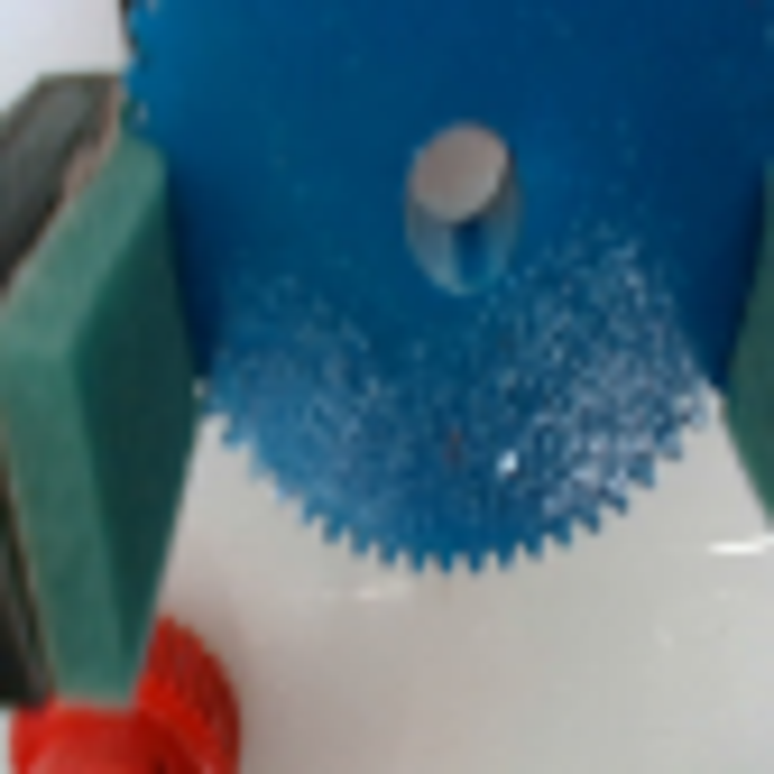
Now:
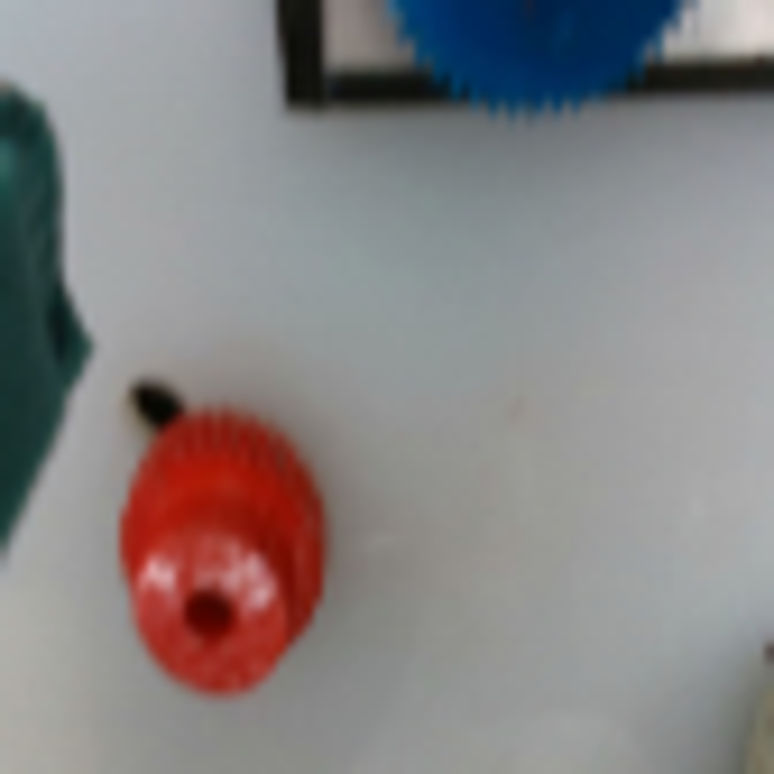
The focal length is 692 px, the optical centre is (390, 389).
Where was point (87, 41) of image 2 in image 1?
out of view
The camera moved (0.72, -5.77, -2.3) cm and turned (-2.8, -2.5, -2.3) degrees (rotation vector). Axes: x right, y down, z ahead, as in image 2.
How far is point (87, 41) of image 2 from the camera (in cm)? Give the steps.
Same point in image 1: out of view, so can't triangulate
Depth ≈ 21.7 cm
